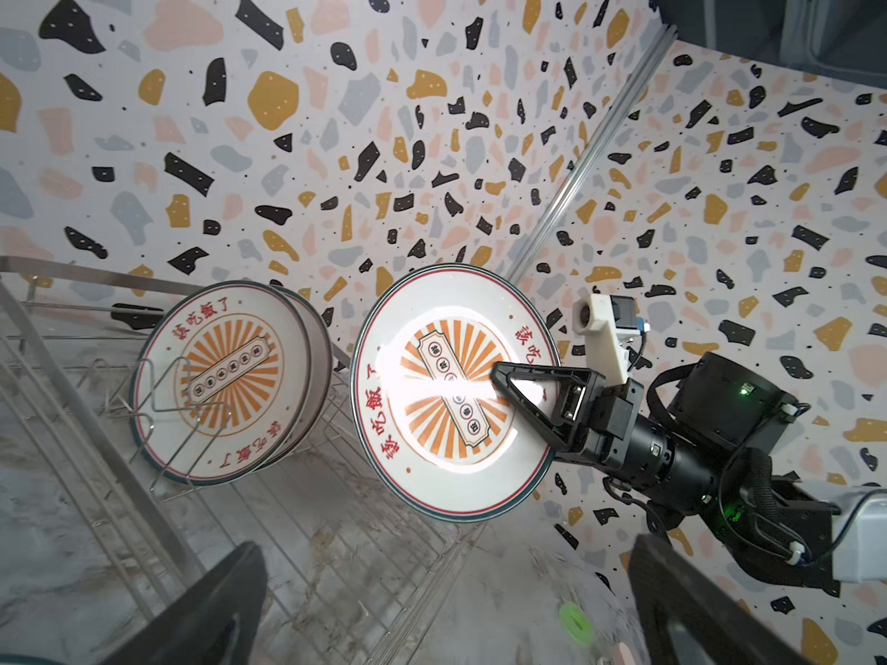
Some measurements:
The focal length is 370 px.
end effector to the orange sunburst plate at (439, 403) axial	0.182 m
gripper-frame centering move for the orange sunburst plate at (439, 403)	0.002 m to the left, 0.078 m down
